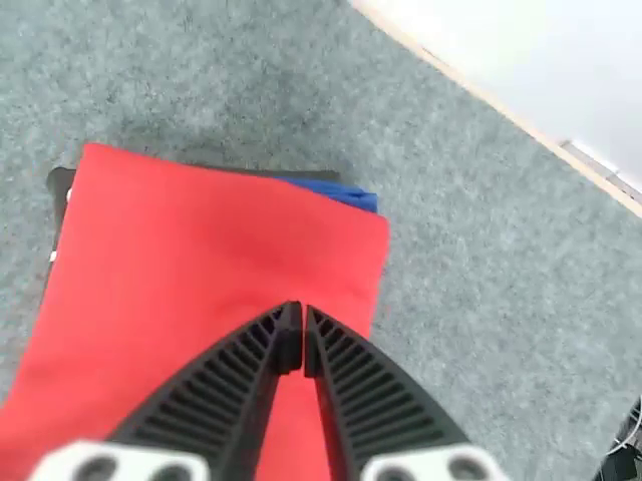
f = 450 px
distance camera to the blue shirt at [353, 196] (mm) ... 232
the point at [554, 419] depth from viewpoint (mm) ... 246
estimated 3D distance, the blue shirt at [353, 196] to the point at [384, 137] (mm) ... 55
the point at [150, 144] observed depth (mm) ... 256
the point at [205, 397] distance from viewpoint (mm) ... 93
